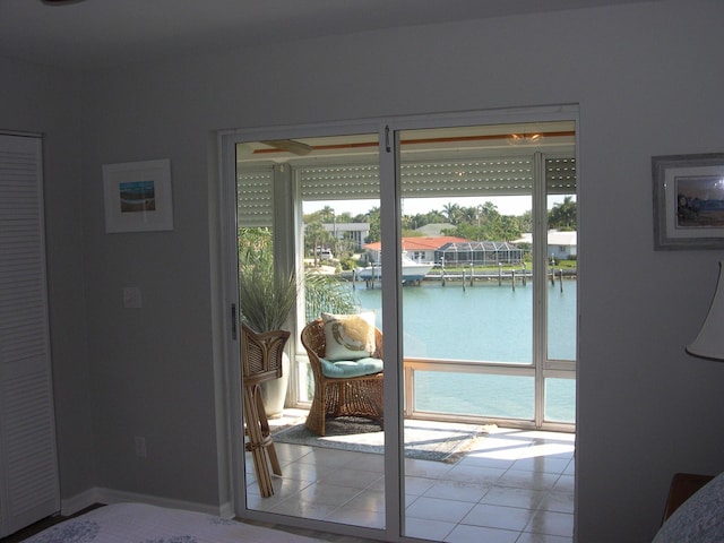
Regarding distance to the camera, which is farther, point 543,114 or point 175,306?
point 175,306

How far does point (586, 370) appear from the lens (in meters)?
3.16

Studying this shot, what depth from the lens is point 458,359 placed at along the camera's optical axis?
11.5 feet

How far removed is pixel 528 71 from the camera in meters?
3.16

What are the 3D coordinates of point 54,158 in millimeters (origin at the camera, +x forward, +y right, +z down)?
(3941, -1663, -610)

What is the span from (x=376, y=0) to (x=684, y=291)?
68.2 inches

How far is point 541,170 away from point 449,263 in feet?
1.95

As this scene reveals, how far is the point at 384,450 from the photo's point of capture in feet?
11.8

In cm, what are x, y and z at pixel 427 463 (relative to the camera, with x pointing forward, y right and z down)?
(358, 32, 94)

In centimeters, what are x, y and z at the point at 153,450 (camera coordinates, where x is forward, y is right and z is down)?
(406, -116, 100)

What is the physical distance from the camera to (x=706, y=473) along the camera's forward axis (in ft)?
9.91

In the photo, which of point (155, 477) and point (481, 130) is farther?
point (155, 477)

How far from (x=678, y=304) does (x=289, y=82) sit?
2061 mm

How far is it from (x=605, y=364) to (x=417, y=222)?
106 centimetres

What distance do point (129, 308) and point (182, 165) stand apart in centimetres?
87

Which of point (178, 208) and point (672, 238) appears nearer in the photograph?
point (672, 238)

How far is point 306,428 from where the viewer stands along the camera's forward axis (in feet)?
12.3

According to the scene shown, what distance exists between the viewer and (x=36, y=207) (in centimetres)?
386

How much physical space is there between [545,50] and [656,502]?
6.50ft

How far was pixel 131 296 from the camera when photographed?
13.3 feet

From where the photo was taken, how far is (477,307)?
135 inches
